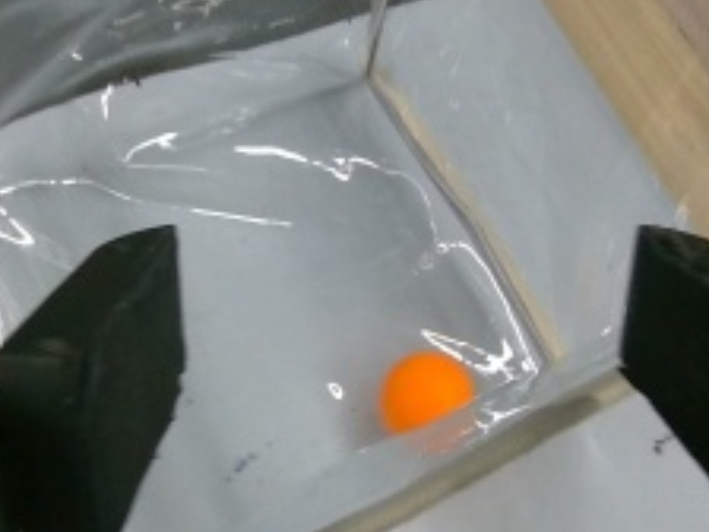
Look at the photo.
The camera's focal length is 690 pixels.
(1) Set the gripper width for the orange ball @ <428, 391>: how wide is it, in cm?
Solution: The width of the orange ball @ <428, 391> is 4.1 cm.
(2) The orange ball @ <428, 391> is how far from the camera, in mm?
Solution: The estimated depth of the orange ball @ <428, 391> from the camera is 307 mm.
